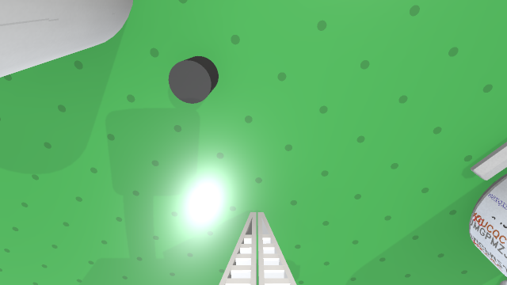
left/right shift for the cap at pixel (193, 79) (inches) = left by 0.9
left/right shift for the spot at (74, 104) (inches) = left by 3.1
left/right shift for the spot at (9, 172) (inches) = left by 4.9
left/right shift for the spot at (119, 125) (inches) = left by 2.4
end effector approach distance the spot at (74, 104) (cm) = 0.6
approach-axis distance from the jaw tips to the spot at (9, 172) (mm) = 7
